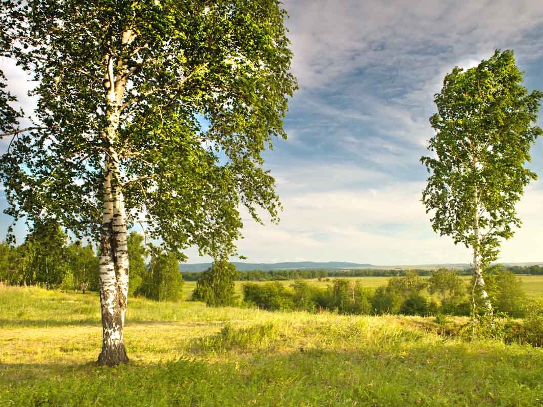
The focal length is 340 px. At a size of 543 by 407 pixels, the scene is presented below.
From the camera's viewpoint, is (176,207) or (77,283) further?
(77,283)

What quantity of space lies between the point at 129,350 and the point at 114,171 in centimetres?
698

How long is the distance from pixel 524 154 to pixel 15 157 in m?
21.0

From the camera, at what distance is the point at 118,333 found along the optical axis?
9300 millimetres

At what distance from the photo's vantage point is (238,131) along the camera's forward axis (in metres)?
10.8

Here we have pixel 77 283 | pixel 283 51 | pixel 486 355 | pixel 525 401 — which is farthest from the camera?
pixel 77 283

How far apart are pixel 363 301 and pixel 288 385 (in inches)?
2908

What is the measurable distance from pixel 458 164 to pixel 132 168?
16585mm

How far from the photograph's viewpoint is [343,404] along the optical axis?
617 centimetres

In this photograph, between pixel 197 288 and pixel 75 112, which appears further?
pixel 197 288

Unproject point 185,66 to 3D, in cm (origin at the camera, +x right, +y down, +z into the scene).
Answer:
(-228, -363, 899)

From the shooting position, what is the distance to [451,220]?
19155 mm

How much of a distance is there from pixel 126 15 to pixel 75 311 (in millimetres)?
24423

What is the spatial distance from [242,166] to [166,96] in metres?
3.29

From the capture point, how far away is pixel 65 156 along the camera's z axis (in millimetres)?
8898

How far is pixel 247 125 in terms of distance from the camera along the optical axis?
9537 millimetres

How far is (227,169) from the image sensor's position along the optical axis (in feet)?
34.0

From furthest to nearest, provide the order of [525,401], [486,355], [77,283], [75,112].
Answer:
1. [77,283]
2. [486,355]
3. [75,112]
4. [525,401]

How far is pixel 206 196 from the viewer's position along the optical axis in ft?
34.1

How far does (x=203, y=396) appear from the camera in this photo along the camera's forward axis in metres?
6.33

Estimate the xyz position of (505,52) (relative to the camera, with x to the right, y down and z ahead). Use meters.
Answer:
(11.84, -7.64, 17.24)

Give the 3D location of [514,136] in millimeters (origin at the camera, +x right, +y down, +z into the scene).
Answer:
(11978, -3301, 16817)

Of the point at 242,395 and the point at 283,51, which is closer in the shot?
the point at 242,395
